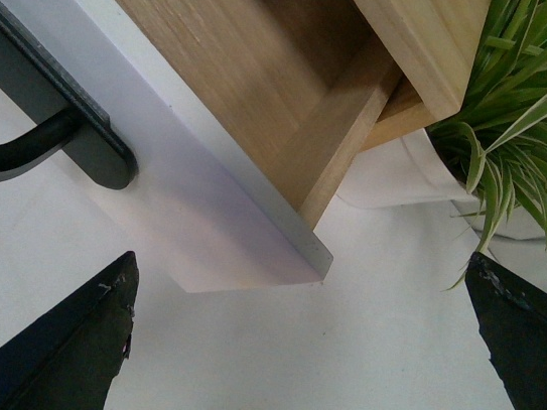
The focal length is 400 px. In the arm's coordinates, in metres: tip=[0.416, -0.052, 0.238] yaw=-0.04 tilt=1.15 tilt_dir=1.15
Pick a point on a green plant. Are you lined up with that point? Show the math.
Green plant: at (534, 79)
Going straight down, the gripper lands at: (58, 329)
Error right in the picture ≈ 0.212 m
Error up in the picture ≈ 0.163 m
Picture right, in the arm's axes = (cos(yaw), sin(yaw)) = (cos(-0.04), sin(-0.04)) = (0.999, -0.040)
Picture up, in the arm's axes = (-sin(yaw), cos(yaw)) = (0.040, 0.999)
Move = error right × picture right + error up × picture up = 0.212 × (0.999, -0.040) + 0.163 × (0.040, 0.999) = (0.218, 0.154) m
New position = tip + move = (0.416, -0.052) + (0.218, 0.154) = (0.634, 0.102) m
Length of the move = √(0.218² + 0.154²) = 0.267 m
Lined up (within 0.02 m)? 0.267 ≥ 0.02, so no
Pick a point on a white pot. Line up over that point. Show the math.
White pot: at (393, 177)
Going straight down, the gripper lands at: (58, 329)
Error right in the picture ≈ 0.225 m
Error up in the picture ≈ 0.138 m
Picture right, in the arm's axes = (cos(yaw), sin(yaw)) = (cos(-0.04), sin(-0.04)) = (0.999, -0.040)
Picture up, in the arm's axes = (-sin(yaw), cos(yaw)) = (0.040, 0.999)
Move = error right × picture right + error up × picture up = 0.225 × (0.999, -0.040) + 0.138 × (0.040, 0.999) = (0.230, 0.129) m
New position = tip + move = (0.416, -0.052) + (0.230, 0.129) = (0.646, 0.077) m
Length of the move = √(0.230² + 0.129²) = 0.264 m
Lined up before moving (within 0.02 m)? 0.264 ≥ 0.02, so no
